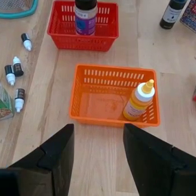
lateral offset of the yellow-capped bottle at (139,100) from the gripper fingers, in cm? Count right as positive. +8.2
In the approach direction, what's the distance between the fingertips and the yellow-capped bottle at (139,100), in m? 0.176
